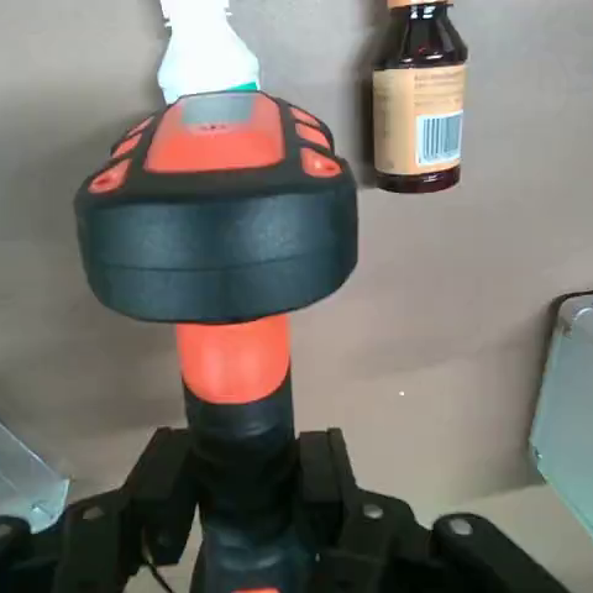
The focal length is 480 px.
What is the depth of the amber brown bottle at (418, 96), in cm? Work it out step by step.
Actual size ≈ 4.2 cm
Endpoints: (372, 96), (463, 96)
Size in the image = 463 − 372 = 91 px
Distance from the camera = focal length × actual size ÷ size in the image = 480 × 4.2 ÷ 91 = 22.2 cm
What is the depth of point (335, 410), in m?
0.351
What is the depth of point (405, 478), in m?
0.399
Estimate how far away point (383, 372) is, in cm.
34.1
